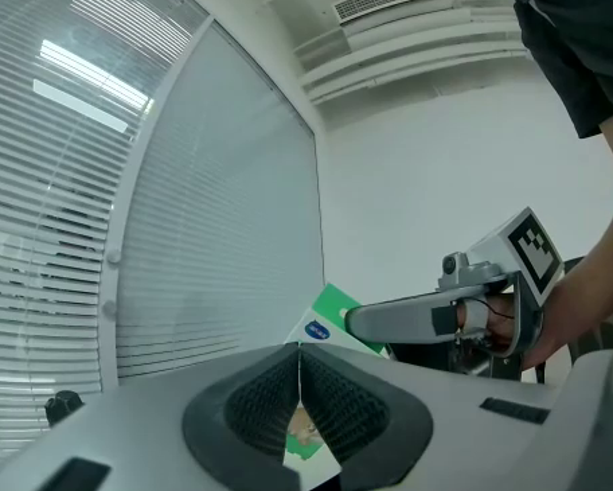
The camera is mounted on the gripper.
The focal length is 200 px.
Q1. i need the depth for the small package seen at (334, 311)
Answer in metres.
A1. The depth is 0.15 m.

Q2. Is the spot at pixel (405, 141) set back farther from the camera than the spot at pixel (277, 109)?
A2. yes

Q3. Need depth of the spot at pixel (262, 178) from the camera. Answer in metres.
A3. Approximately 0.88 m.

Q4. What's the depth to the spot at pixel (315, 101) (metres)?
A4. About 1.50 m from the camera.

Q5. Camera distance of the spot at pixel (393, 258) (metres)?
A5. Approximately 1.18 m.

Q6. Tell me the distance from the camera to the spot at pixel (295, 65). Answer in metres.
A6. 1.42 m or so.

Q7. Checking: how far is the spot at pixel (320, 66) from my camera right now (metres)?
A7. The depth is 1.35 m.

